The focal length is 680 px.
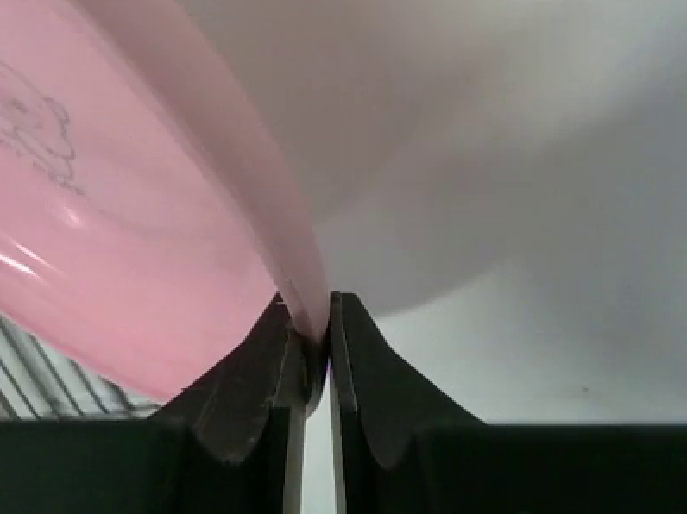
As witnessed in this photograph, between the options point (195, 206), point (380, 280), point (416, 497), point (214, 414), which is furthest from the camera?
point (380, 280)

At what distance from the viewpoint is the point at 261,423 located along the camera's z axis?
7.7cm

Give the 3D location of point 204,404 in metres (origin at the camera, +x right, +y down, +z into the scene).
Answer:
(-0.017, 0.018, 0.084)

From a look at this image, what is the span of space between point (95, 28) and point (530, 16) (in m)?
0.124

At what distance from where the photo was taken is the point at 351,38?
0.202 m

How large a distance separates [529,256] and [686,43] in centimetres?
7.4

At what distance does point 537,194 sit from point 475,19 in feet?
0.170

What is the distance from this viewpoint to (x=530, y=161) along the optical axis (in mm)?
189

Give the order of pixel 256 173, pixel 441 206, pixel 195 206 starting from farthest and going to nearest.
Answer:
pixel 441 206, pixel 195 206, pixel 256 173

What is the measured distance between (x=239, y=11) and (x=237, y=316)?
107 mm

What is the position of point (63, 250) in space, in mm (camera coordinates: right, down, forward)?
(-80, -2, 192)

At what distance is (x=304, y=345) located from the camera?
0.399ft

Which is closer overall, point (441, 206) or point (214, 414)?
point (214, 414)

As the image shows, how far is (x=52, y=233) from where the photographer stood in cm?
19.0

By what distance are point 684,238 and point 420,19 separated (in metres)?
0.091

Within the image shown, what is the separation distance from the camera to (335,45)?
20.6 centimetres

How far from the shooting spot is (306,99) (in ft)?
0.730

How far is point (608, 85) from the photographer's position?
16.8cm

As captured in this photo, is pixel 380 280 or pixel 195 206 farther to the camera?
pixel 380 280

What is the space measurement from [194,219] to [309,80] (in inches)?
3.24

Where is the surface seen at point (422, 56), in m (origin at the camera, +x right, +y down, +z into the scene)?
(0.022, -0.058, 0.192)

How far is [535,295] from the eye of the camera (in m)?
0.209

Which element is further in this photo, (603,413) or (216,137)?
(603,413)
